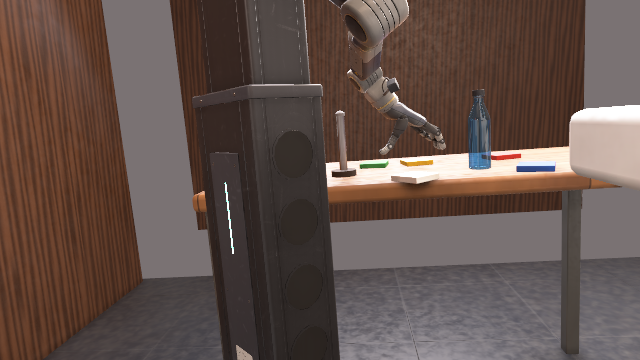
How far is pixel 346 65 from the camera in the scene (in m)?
3.74

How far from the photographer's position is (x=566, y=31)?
3.54 meters

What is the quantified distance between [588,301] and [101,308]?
8.527 ft

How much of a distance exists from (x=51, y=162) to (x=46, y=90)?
1.169 feet

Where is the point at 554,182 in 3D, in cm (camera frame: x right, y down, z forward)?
(58.2, 0.6, 101.9)

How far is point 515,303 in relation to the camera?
207.7 centimetres

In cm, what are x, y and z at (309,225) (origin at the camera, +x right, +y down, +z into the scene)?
(-1.4, 6.0, 54.0)

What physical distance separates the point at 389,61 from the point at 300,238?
11.265ft

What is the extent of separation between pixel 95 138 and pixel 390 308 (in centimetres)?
191.7

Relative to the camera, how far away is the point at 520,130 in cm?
370.0

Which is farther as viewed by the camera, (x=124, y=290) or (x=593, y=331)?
(x=124, y=290)

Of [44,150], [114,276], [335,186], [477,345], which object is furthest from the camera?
[114,276]

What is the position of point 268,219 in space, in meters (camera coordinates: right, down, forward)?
(-0.062, 0.048, 0.498)

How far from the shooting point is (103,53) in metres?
2.52

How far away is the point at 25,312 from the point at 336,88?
2.83 meters

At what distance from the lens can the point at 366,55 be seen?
841 mm

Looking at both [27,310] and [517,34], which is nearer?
[27,310]

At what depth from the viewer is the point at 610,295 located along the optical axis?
2.08 meters

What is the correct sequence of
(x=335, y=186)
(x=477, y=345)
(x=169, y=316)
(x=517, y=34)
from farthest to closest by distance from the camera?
(x=517, y=34)
(x=169, y=316)
(x=477, y=345)
(x=335, y=186)

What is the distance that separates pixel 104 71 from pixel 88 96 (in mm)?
251

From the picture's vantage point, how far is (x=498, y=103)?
3.68m

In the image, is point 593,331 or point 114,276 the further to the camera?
point 114,276

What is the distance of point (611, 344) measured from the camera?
5.481 feet
